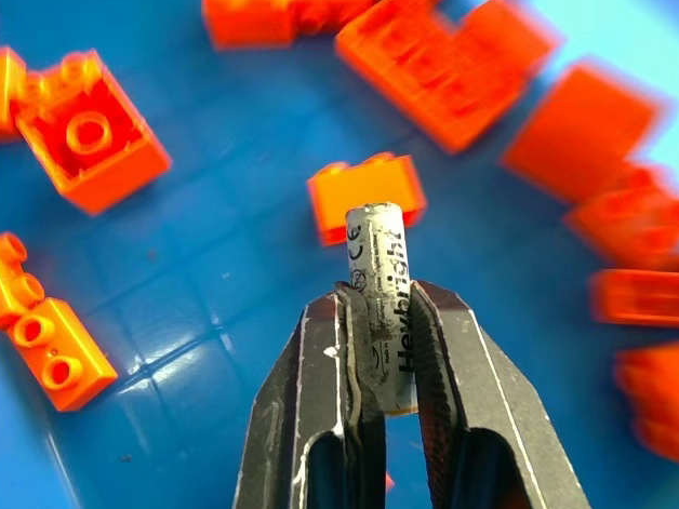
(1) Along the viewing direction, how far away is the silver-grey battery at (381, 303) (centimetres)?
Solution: 9.5
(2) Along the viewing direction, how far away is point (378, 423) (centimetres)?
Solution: 6.7
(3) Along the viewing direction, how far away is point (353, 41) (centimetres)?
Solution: 15.5
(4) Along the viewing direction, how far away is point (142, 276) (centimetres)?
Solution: 13.6
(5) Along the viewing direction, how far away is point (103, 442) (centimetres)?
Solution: 12.1
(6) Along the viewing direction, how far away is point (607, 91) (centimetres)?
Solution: 12.5
